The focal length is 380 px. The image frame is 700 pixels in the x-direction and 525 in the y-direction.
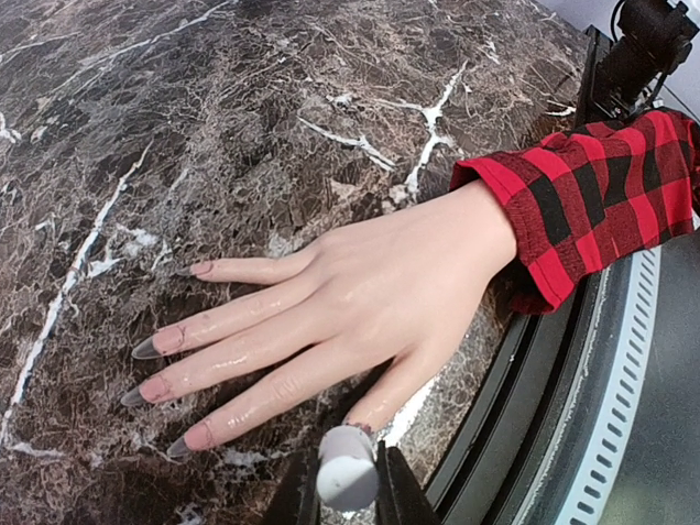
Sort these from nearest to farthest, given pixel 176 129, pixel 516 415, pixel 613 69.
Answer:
1. pixel 516 415
2. pixel 176 129
3. pixel 613 69

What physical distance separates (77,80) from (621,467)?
1.582 ft

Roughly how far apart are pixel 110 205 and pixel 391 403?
7.27 inches

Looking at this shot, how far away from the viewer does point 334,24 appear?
29.1cm

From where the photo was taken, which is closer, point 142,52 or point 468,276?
point 468,276

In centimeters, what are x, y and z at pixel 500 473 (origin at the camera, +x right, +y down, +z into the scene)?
(8.1, 11.3, 17.0)

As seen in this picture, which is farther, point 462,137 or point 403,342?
point 462,137

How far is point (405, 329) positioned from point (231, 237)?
102 millimetres

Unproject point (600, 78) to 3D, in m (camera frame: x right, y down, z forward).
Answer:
(0.296, -0.215, 0.341)

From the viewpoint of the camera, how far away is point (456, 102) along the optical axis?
10.84 inches

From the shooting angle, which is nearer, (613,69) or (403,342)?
(403,342)

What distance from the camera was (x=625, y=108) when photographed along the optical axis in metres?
0.33

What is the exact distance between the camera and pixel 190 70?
23.8 centimetres

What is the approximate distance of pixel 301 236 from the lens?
0.20 metres

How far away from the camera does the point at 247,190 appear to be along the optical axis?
0.21 meters

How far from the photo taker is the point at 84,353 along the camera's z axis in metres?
0.15

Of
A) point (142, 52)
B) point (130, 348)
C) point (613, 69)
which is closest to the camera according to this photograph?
point (130, 348)

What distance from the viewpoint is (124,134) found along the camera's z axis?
20.7 centimetres

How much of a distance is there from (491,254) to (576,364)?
3.96 inches

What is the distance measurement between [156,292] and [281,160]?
106 mm

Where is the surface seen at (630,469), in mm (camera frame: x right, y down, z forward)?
(191, 139, 180)

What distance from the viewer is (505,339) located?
7.94 inches

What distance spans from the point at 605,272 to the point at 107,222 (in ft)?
1.09
